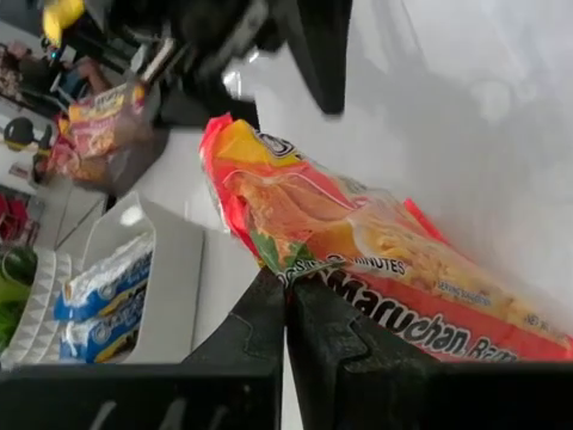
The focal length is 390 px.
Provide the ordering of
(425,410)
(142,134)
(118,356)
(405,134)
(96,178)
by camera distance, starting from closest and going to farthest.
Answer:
(425,410)
(405,134)
(118,356)
(142,134)
(96,178)

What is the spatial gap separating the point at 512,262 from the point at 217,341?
16.9cm

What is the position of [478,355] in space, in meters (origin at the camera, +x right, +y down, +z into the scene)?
(0.058, 0.042, 0.121)

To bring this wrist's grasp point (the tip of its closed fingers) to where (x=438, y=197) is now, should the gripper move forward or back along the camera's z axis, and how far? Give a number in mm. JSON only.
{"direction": "forward", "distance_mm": 117}

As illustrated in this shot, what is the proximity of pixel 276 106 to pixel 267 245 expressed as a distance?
317mm

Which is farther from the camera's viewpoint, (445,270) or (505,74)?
(505,74)

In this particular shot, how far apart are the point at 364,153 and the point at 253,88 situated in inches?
8.35

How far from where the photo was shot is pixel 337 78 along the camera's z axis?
185mm

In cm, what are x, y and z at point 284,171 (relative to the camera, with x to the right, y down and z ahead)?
(-0.1, -1.4, 12.1)

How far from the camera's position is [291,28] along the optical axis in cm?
17.7

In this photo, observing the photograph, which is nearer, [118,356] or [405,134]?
[405,134]

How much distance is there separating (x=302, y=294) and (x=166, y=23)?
0.199 m

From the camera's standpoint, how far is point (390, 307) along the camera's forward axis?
0.356 ft

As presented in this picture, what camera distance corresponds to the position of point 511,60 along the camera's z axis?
0.727 ft

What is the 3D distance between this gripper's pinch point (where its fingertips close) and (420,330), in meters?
0.039

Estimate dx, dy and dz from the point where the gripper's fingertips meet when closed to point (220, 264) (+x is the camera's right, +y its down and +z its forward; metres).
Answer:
(-0.066, 0.028, 0.263)

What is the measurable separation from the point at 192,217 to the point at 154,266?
0.365ft

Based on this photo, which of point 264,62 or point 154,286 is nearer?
point 154,286

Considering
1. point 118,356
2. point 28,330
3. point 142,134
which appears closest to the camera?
point 118,356

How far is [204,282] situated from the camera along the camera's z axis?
383 mm

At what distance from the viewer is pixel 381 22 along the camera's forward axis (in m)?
0.314

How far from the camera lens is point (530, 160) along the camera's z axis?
197 millimetres

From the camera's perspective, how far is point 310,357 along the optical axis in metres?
0.078

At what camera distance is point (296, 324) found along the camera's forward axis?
0.088 m

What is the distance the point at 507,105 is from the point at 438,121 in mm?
38

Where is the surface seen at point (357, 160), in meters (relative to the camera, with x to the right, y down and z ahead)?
(0.050, -0.039, 0.283)

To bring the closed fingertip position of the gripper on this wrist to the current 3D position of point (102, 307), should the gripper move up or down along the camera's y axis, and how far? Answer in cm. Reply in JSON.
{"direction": "down", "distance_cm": 6.2}
